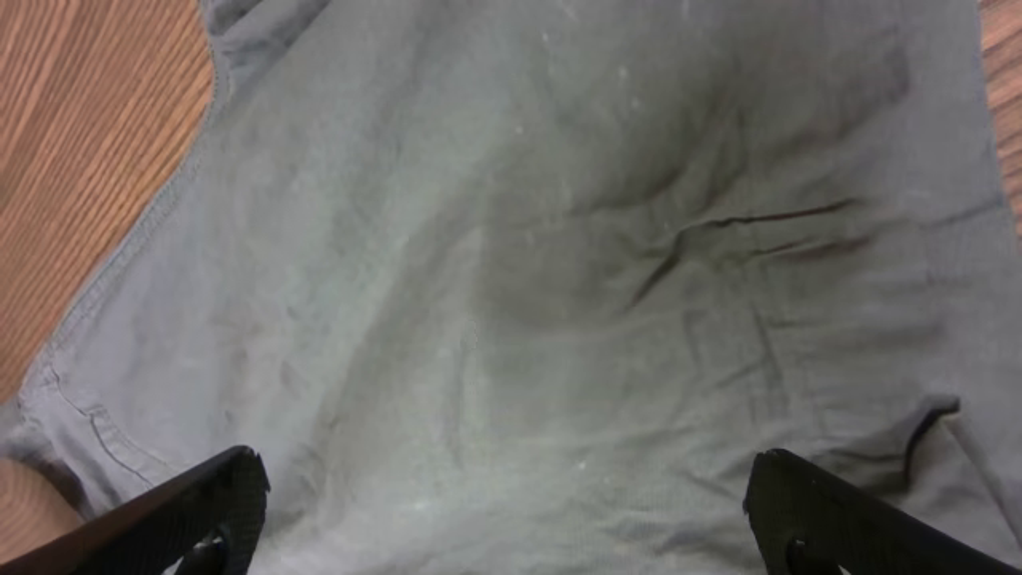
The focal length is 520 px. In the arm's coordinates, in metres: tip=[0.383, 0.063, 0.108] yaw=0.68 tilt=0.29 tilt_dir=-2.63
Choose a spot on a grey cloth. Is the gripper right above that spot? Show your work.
Grey cloth: at (562, 248)
Spot straight below the gripper: (594, 267)
Offset right in the picture: about -0.013 m
Offset up in the picture: about 0.006 m
Picture right, in the arm's axes = (cos(yaw), sin(yaw)) = (cos(0.68), sin(0.68)) = (0.778, 0.629)
Picture up, in the arm's axes = (-sin(yaw), cos(yaw)) = (-0.629, 0.778)
Move = offset right * picture right + offset up * picture up = -0.013 * (0.778, 0.629) + 0.006 * (-0.629, 0.778) = (-0.014, -0.004) m
Target = tip + move = (0.383, 0.063) + (-0.014, -0.004) = (0.369, 0.059) m
Length of the move = sqrt((-0.014)^2 + (-0.004)^2) = 0.015 m
Lined up (within 0.02 m)? 0.015 < 0.02, so yes
